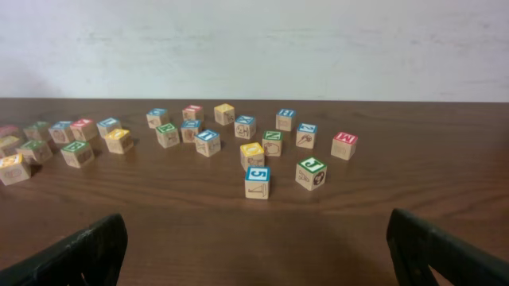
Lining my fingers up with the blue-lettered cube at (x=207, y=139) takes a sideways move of 72 millimeters left.
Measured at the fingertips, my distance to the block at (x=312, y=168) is 262 millimeters.
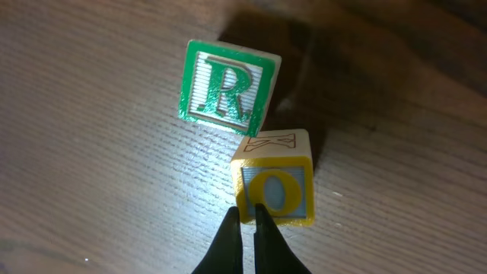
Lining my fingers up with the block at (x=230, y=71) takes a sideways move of 3 millimeters left.
